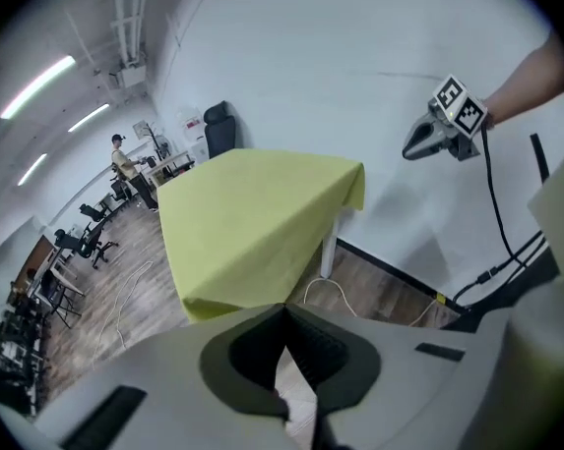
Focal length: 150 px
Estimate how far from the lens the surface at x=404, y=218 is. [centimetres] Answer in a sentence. The camera is separated from the surface at x=404, y=218 by 66 cm.
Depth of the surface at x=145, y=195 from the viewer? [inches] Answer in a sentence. In camera coordinates, the surface at x=145, y=195 has a depth of 90 in.
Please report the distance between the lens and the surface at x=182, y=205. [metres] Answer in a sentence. The distance from the camera to the surface at x=182, y=205 is 0.46 m.
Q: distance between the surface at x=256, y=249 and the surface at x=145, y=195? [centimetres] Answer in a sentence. Measured in 3D, the distance from the surface at x=256, y=249 to the surface at x=145, y=195 is 338 cm.
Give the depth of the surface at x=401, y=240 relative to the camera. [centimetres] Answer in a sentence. The distance between the lens and the surface at x=401, y=240 is 73 cm.
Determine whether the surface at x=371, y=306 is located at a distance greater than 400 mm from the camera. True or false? true
